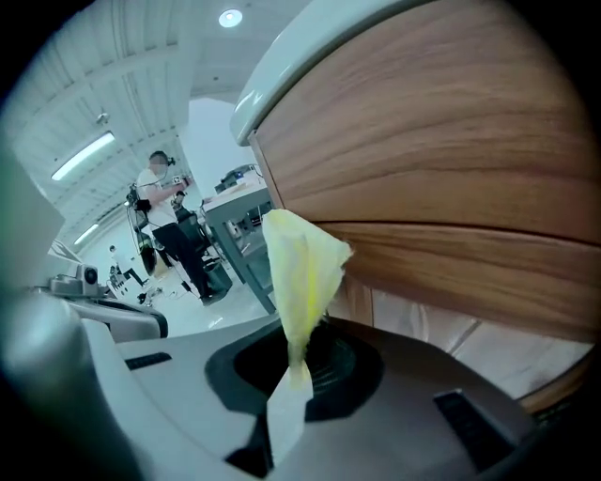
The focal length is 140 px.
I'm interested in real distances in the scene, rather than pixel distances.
est. distance pixel [395, 294] to pixel [424, 239] = 3.9 cm
est. distance pixel [289, 197] to pixel [251, 302] = 121.1 cm
est. distance pixel [314, 230] to pixel [221, 145] = 370.5 cm
